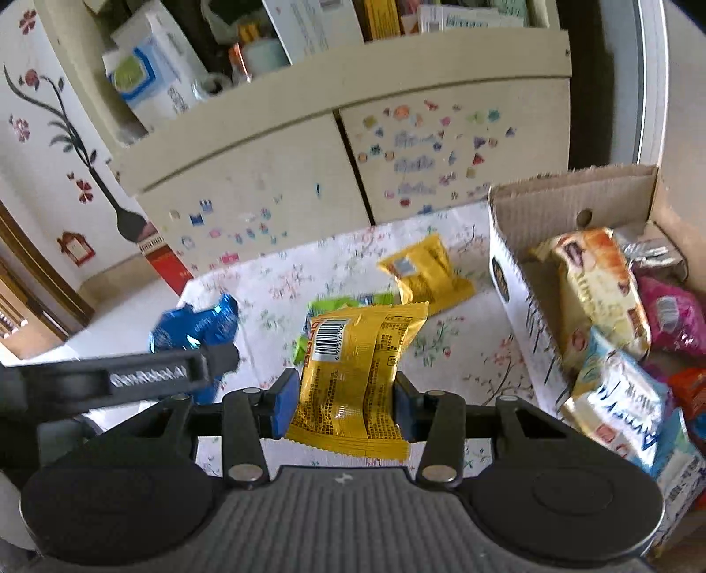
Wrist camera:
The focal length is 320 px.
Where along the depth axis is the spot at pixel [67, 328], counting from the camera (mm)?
1035 millimetres
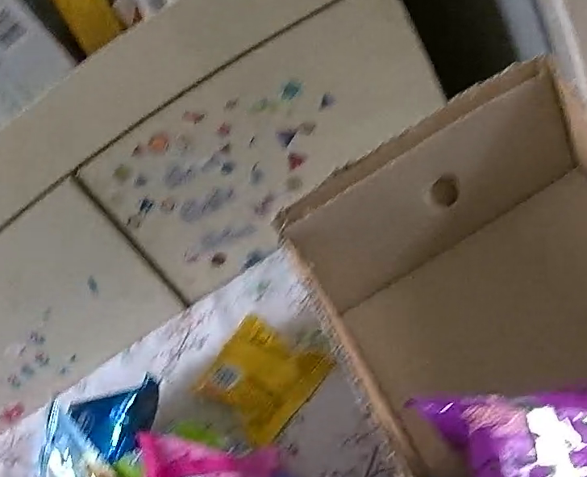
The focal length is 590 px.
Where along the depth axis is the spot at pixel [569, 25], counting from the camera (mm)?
346 millimetres
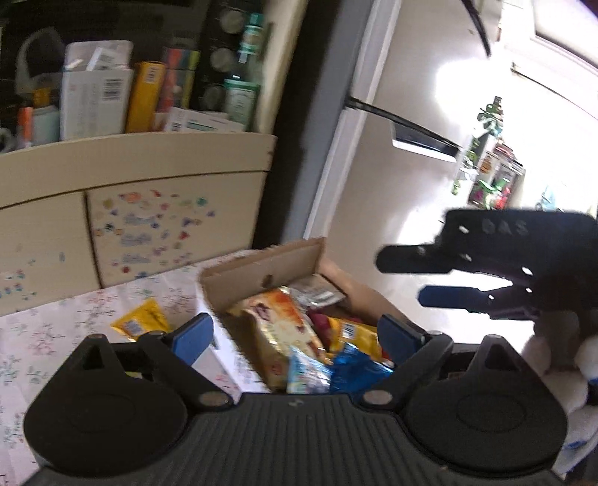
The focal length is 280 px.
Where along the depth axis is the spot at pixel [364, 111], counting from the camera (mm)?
340 millimetres
